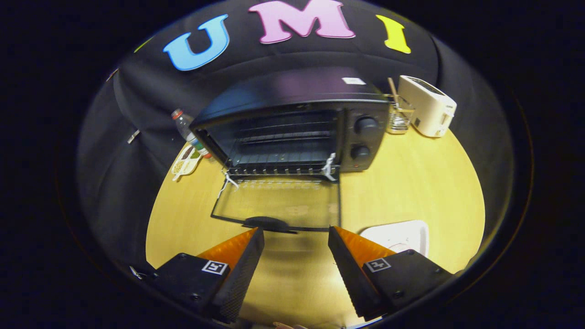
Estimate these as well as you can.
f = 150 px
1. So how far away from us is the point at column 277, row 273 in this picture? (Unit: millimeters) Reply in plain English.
Its depth is about 216 mm.
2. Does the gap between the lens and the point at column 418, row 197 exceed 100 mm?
Yes
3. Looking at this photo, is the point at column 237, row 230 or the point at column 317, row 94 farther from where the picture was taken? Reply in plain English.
The point at column 237, row 230 is the farther one.
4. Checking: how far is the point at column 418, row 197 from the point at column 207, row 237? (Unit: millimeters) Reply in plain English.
Looks like 499 mm.
